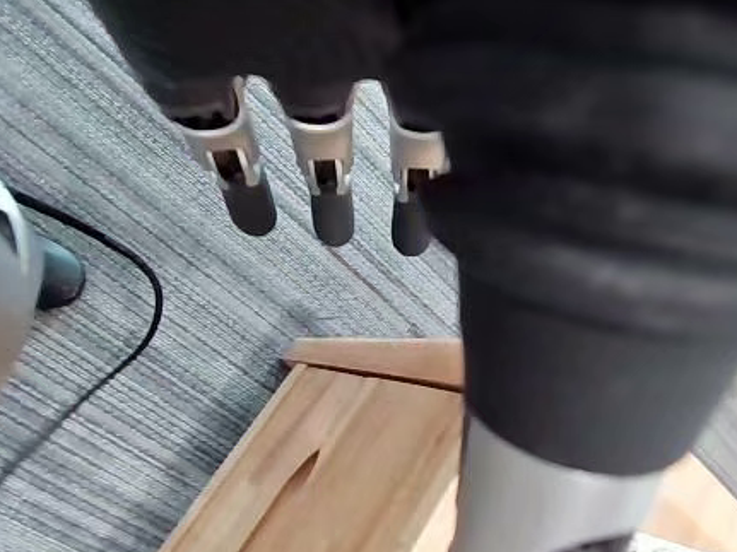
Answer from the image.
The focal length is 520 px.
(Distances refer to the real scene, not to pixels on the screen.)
Length of the straight line joining the point at (638, 546) and the point at (72, 217)? 54.7 cm
Between the point at (199, 41) and the point at (72, 217), how much farther out is the latter? 46.4 cm more distance.
Find the distance between the point at (638, 546) and the camera. The point at (638, 546) sits about 19.2 cm away.
Depth estimate for the point at (394, 269), please. The camera is 65.9 cm from the point at (394, 269).
For this photo, is the point at (267, 209) or the point at (45, 340) closer to the camera? The point at (267, 209) is nearer.
